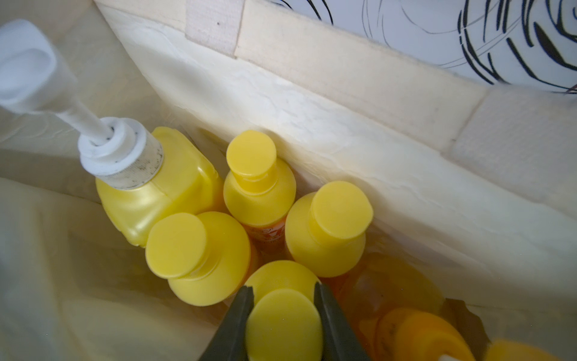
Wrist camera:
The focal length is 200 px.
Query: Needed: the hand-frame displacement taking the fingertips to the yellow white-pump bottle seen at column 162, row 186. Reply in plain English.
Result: Move 7.5 centimeters to the left, 2.9 centimeters up and 4.6 centimeters forward.
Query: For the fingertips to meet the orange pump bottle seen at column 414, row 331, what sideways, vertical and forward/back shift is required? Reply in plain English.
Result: 5.6 centimeters to the right, 0.5 centimeters down and 1.2 centimeters back.
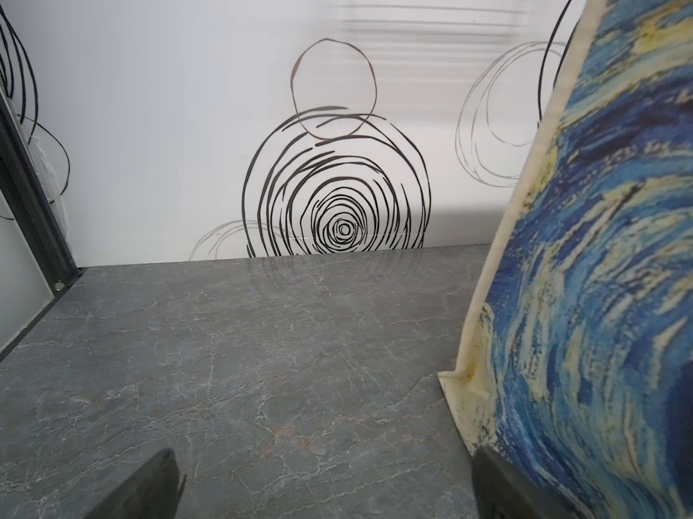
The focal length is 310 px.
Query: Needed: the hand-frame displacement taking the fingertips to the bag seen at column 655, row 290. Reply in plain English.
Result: Move 12.3 centimeters to the right, 3.3 centimeters up and 4.0 centimeters forward.
